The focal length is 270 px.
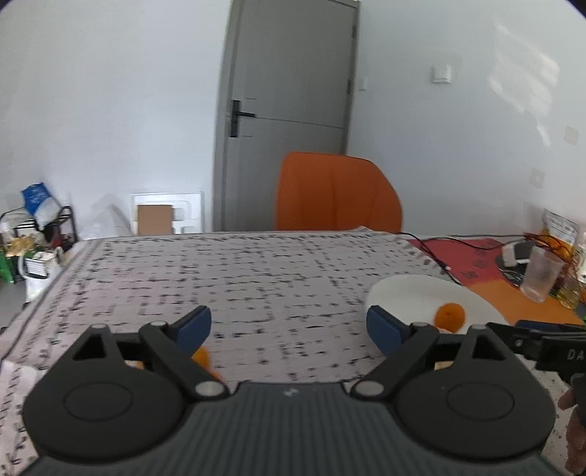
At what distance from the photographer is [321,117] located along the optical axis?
1.662 m

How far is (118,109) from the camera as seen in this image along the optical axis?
1.264 metres

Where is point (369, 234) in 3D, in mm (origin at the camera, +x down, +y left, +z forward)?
(-25, -183, 614)

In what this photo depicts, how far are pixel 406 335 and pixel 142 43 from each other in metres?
1.889

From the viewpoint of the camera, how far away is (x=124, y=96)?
1.244 metres

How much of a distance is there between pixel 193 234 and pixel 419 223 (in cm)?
103.8

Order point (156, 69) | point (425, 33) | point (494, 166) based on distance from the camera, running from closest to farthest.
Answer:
1. point (494, 166)
2. point (425, 33)
3. point (156, 69)

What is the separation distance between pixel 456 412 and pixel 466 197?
1099mm

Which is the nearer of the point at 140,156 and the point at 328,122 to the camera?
the point at 140,156

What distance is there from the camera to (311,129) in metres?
1.681

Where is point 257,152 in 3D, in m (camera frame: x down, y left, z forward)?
(-0.584, 0.208, 1.640)

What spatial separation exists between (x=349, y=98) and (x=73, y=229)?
209.2 cm

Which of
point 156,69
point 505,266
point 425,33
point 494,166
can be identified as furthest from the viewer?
point 156,69

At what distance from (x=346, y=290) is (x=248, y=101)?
58.73 inches

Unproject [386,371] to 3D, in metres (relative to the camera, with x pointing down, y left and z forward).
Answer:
(0.035, -0.026, 0.066)

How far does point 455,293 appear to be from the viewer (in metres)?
0.340

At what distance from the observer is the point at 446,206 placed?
100.5cm

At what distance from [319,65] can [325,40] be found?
205 millimetres

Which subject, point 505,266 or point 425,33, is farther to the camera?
point 425,33

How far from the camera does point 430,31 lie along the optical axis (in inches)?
34.34

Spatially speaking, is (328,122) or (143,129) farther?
(328,122)

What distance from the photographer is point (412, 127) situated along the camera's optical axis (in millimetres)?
1150

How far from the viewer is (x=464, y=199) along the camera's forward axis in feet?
2.978
